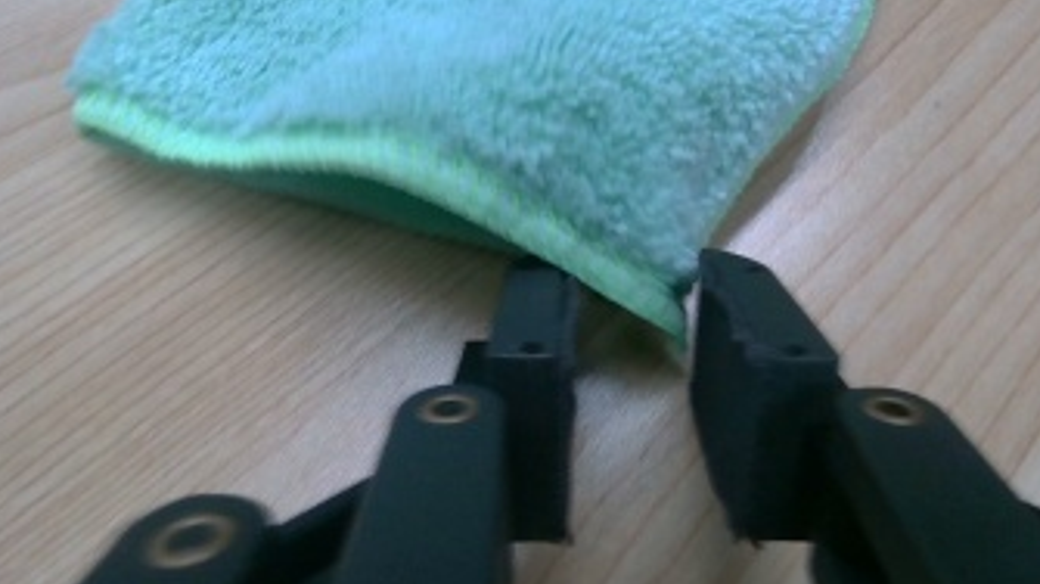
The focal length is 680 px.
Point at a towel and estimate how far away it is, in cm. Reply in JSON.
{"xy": [532, 97], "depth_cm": 9.5}
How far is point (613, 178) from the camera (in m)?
0.097
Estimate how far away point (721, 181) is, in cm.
10.4
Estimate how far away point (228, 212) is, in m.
0.121
